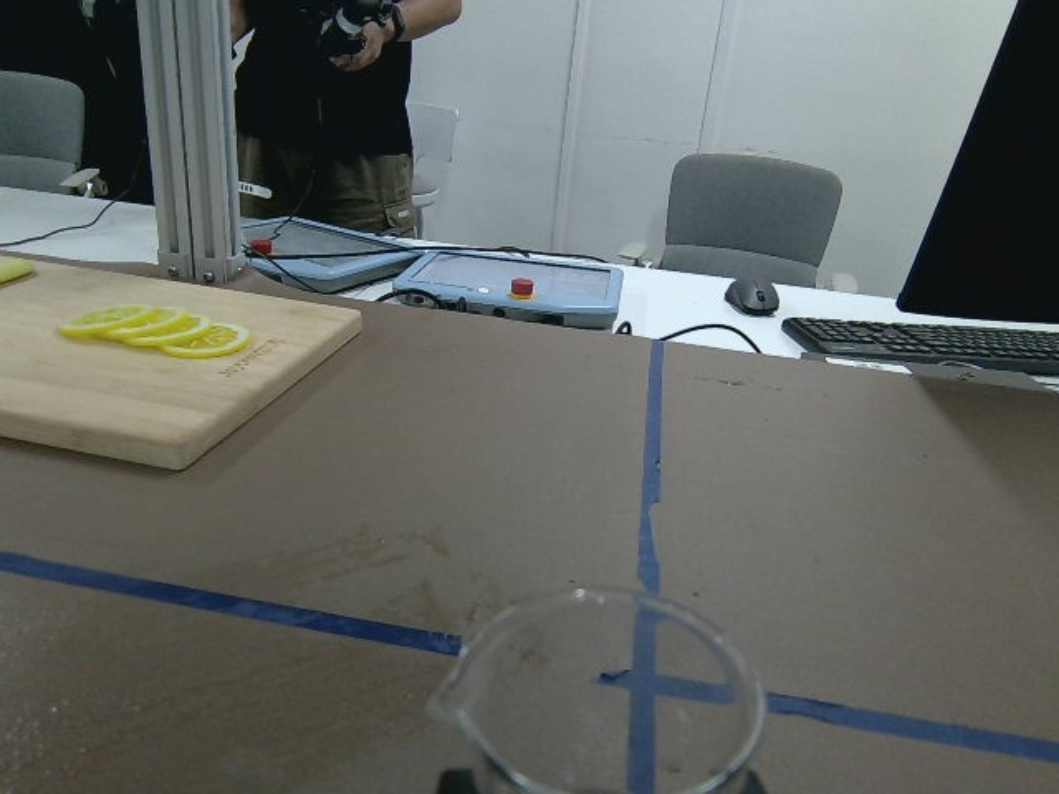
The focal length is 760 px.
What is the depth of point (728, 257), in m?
2.061
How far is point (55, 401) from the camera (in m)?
0.410
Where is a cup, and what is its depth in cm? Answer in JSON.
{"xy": [589, 690], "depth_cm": 20.1}
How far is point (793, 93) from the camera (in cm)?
228.1
